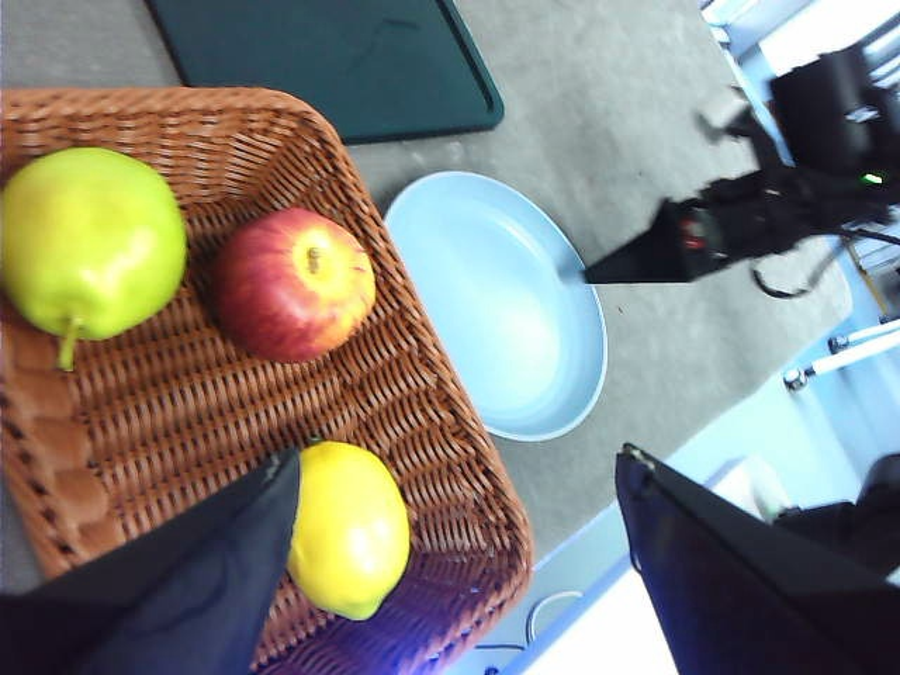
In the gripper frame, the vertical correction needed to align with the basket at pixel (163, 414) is 0.065 m down.
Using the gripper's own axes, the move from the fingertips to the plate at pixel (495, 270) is 0.027 m right, 0.049 m down and 0.356 m forward.
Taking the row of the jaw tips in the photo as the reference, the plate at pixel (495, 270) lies above it.
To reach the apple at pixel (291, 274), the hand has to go left.
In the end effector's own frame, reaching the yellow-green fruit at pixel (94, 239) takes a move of 0.139 m left, 0.021 m up and 0.127 m forward.
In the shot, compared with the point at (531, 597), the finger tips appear higher.
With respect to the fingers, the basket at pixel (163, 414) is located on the left.
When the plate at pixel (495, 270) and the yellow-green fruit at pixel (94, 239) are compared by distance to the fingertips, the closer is the yellow-green fruit.
